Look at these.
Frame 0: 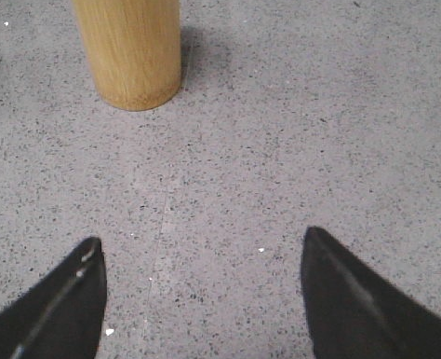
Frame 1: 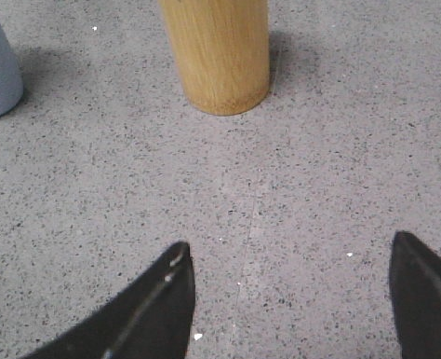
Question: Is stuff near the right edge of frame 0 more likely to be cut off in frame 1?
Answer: Yes.

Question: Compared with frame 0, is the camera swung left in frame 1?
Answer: Yes.

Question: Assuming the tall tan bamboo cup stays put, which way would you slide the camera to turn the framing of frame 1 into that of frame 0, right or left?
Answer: Right.

